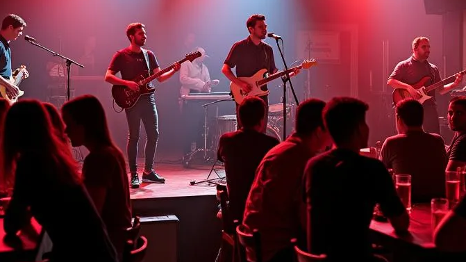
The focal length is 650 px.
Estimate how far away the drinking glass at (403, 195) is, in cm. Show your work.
Edge pixels: (409, 174), (409, 212)
Physical span: about 18.7 cm
Span in pixels = 212 - 174 = 38 px
Depth = focal length * physical span / span in pixels = 650 * 18.7 / 38 = 319.9 cm
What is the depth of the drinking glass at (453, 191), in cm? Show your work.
Edge pixels: (451, 170), (451, 209)
Physical span: about 18.6 cm
Span in pixels = 209 - 170 = 39 px
Depth = focal length * physical span / span in pixels = 650 * 18.6 / 39 = 310.0 cm
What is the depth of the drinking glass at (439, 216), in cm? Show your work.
Edge pixels: (432, 199), (434, 232)
Physical span: about 14.8 cm
Span in pixels = sqrt((434 - 432)^2 + (232 - 199)^2) = 33 px
Depth = focal length * physical span / span in pixels = 650 * 14.8 / 33 = 291.5 cm
